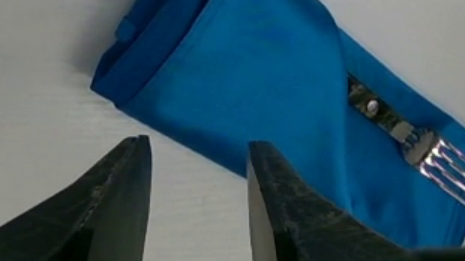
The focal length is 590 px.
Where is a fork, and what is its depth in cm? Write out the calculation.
Position in the image: (431, 155)
Edges: (403, 156), (425, 128)
Span in the image = √((425 − 403)² + (156 − 128)²) = 36 px
True span ≈ 2.0 cm
Depth = focal length × true span / span in the image = 590 × 2.0 / 36 = 32.8 cm
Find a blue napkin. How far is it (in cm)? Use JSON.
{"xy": [227, 57], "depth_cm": 24.1}
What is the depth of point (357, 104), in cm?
28.6
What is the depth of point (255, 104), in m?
0.26
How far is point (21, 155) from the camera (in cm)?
24.4
